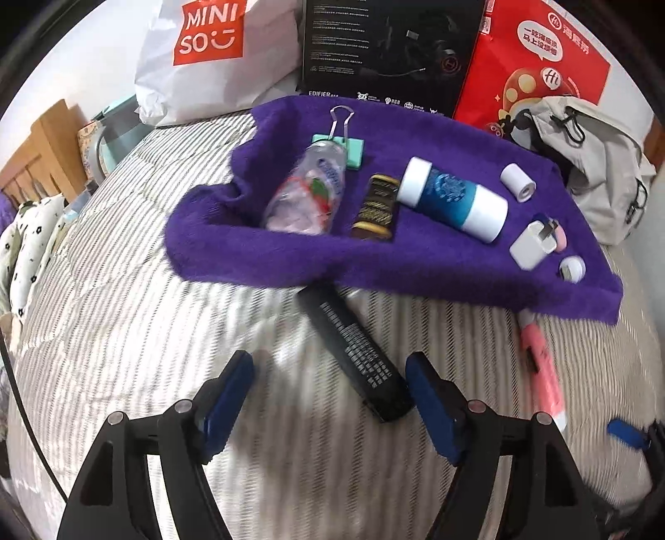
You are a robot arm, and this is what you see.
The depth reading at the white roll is 18.2 centimetres.
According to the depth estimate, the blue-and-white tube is 14.0 centimetres from the camera.
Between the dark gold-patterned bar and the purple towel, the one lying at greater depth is the dark gold-patterned bar.
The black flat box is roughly 2.0 centimetres across.
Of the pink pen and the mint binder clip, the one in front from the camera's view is the pink pen.
